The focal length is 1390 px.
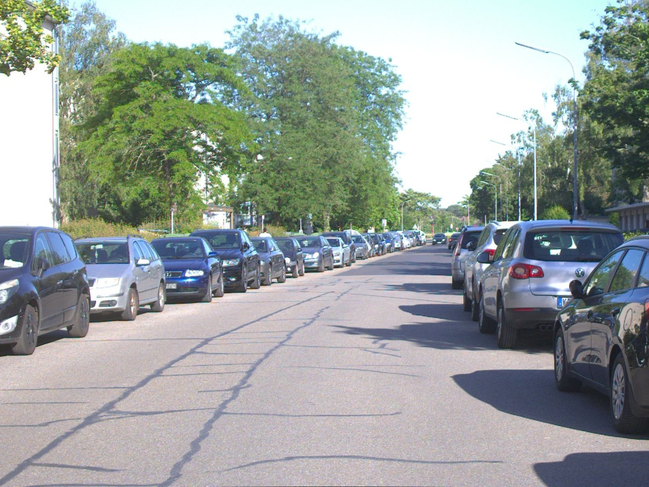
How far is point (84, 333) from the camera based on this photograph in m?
19.8

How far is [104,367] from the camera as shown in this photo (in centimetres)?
1607

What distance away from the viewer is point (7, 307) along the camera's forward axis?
1670 cm

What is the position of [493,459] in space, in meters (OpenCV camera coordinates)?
(1.16, 1.47, 9.54)

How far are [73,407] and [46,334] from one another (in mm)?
5142

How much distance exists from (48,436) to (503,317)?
9.42 metres

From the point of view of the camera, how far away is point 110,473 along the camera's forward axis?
29.2ft

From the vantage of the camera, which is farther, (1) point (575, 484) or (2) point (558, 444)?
(2) point (558, 444)

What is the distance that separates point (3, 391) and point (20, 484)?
17.7ft

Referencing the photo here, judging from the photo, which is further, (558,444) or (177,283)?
(177,283)

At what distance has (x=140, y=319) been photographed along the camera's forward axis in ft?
77.2

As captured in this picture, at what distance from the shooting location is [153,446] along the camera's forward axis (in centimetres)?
996

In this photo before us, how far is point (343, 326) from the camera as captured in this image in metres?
21.9

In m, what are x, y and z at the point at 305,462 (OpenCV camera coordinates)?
(-0.13, 1.45, 9.30)

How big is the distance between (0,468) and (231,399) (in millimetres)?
3712

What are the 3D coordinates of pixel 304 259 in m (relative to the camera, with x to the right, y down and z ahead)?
(-0.69, 0.54, 47.77)

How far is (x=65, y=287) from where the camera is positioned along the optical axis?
18.0 m

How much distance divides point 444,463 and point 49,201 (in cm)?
5917

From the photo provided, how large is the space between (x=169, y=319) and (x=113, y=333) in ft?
10.3

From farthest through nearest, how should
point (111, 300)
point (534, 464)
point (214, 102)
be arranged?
point (214, 102) > point (111, 300) > point (534, 464)

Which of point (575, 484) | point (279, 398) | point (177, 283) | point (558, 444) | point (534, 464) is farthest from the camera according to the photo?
point (177, 283)

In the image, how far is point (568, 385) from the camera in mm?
12974

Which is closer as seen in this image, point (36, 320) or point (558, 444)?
point (558, 444)
